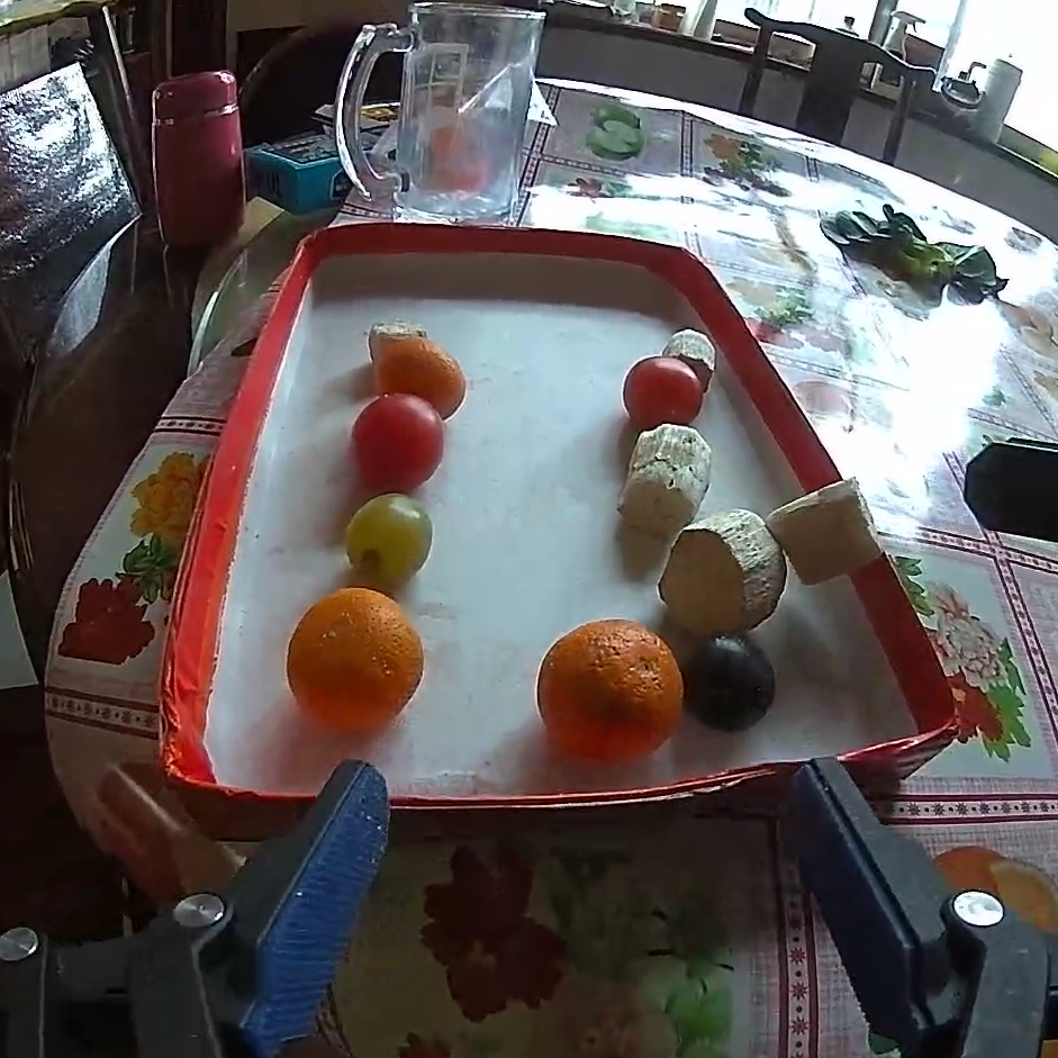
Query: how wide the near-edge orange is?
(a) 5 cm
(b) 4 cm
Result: b
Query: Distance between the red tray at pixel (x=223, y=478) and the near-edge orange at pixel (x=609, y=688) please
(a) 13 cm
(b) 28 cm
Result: a
